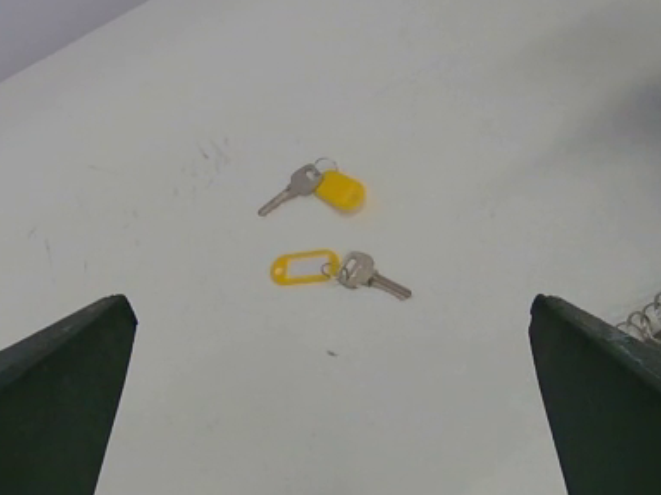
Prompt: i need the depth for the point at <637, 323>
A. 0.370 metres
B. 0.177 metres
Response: A

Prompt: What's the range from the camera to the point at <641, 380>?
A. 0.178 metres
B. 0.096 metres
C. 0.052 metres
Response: B

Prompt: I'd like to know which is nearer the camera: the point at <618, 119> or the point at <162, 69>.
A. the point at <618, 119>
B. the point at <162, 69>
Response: A

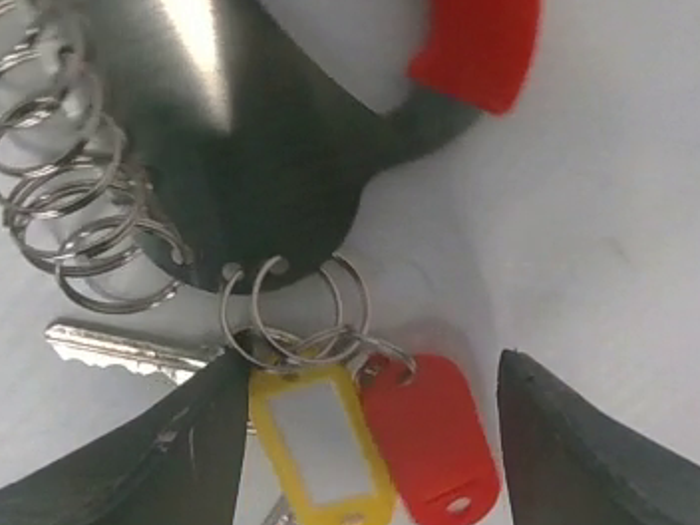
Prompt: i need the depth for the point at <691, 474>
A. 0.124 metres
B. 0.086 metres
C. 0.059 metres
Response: B

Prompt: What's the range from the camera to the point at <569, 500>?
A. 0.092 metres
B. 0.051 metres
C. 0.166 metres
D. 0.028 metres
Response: A

